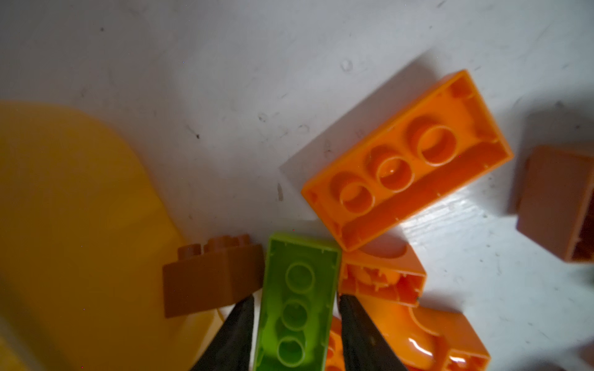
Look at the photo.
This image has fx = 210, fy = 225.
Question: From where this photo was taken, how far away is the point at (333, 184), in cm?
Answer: 8.4

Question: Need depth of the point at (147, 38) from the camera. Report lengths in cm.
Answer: 8.8

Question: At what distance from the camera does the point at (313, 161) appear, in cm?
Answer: 9.2

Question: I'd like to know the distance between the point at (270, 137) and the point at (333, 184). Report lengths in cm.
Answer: 3.3

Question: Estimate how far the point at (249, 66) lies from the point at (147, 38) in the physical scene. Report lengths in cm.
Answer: 4.6

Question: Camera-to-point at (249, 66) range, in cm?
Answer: 8.5

